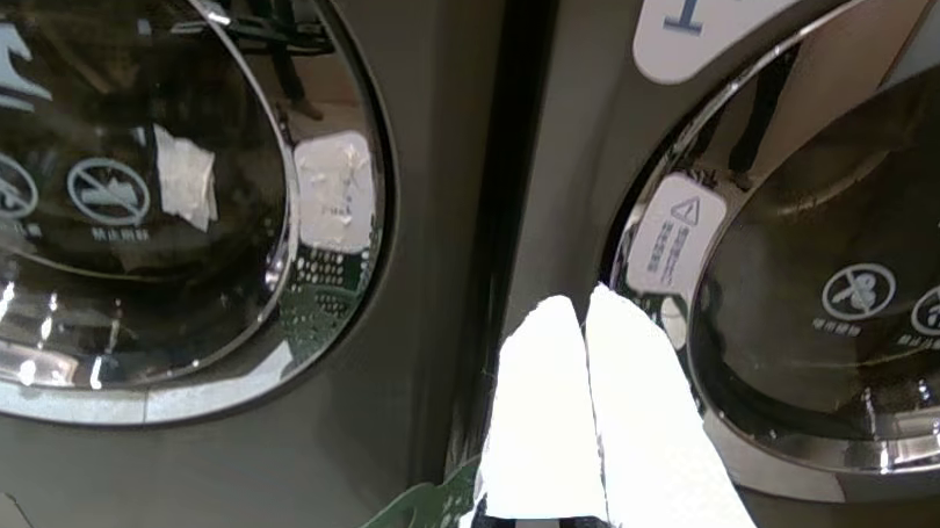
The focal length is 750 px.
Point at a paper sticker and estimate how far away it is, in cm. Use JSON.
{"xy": [685, 210], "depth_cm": 51.4}
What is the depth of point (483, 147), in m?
0.548
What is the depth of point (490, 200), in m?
0.588
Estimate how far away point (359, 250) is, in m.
0.572
